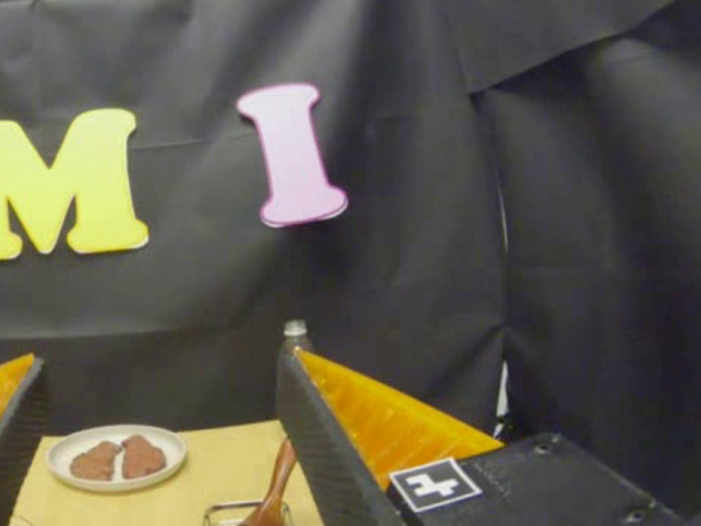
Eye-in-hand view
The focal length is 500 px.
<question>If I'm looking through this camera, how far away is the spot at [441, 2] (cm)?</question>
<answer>I'd say 104.5 cm.</answer>
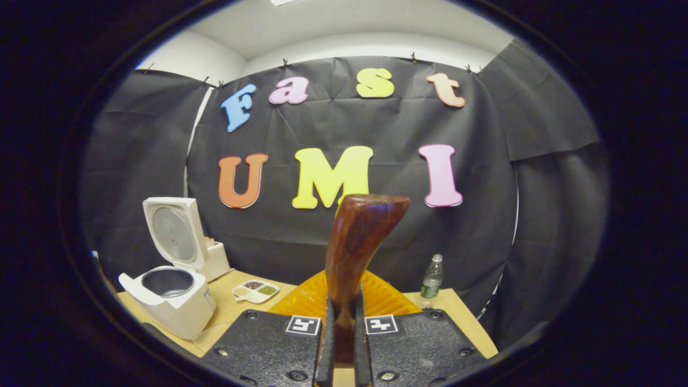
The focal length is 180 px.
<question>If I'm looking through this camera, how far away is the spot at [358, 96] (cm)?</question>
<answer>I'd say 78.8 cm.</answer>
